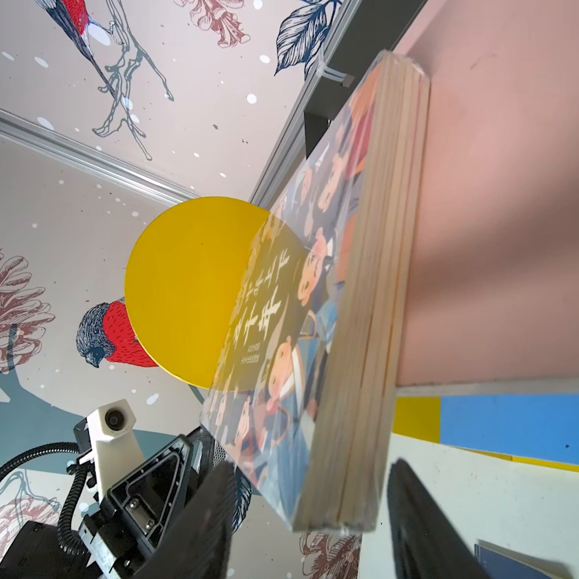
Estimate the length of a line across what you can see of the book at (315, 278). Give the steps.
Actual size ≈ 17.0 cm
Endpoints: (282, 518), (338, 113)
Apparent size = √((338 - 282)² + (518 - 113)²) = 409 px
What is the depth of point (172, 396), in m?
0.69
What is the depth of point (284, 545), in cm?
70.3
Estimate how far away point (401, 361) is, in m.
0.11
